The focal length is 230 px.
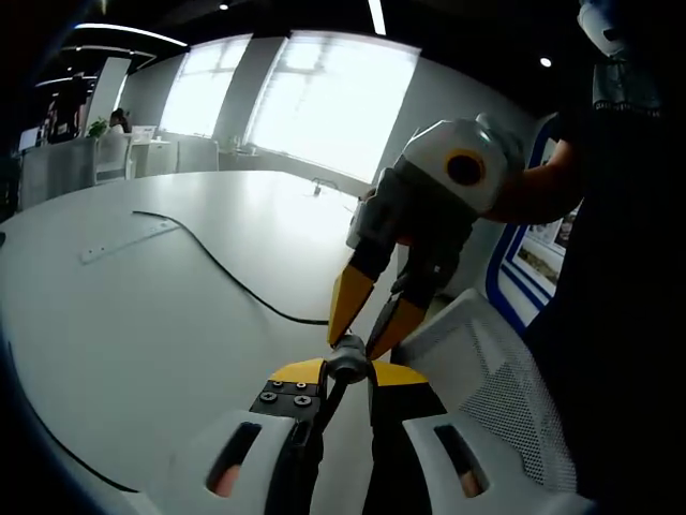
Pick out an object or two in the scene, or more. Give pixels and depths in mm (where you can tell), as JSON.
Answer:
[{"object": "thin black cable", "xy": [322, 412]}, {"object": "gland", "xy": [345, 363], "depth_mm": 111}]

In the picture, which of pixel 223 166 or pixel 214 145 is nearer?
pixel 214 145

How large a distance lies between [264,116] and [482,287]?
3325 mm

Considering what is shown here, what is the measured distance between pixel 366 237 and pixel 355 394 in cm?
22.6

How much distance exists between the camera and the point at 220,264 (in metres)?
0.406

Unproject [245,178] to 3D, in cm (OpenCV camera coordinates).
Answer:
(-63.3, -51.0, 126.1)

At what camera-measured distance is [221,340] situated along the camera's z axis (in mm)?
262

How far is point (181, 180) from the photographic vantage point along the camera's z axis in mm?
818

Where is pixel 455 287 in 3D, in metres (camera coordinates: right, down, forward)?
(1.204, 0.301, 2.310)

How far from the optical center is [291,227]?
28.67 inches

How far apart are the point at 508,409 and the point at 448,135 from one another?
284 millimetres

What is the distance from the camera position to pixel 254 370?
0.244 meters

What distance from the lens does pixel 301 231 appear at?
74.1 centimetres

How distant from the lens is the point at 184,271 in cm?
34.4

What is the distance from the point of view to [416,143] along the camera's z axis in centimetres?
13.3

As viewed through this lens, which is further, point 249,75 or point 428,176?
point 249,75

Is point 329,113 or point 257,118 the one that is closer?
point 329,113

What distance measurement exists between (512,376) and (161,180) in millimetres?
1288
